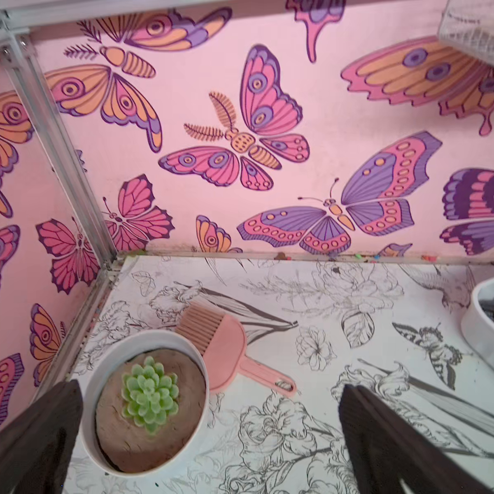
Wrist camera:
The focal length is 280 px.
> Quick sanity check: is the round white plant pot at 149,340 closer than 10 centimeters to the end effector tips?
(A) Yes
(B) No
B
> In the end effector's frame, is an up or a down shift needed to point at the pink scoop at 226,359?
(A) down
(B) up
A
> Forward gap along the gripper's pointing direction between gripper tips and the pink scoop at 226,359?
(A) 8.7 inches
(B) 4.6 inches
A
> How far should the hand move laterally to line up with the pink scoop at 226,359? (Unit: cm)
1.7 centimeters right
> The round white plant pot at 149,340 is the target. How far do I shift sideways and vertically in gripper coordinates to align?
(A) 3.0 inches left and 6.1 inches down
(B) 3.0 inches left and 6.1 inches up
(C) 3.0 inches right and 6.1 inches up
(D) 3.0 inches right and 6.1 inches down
A
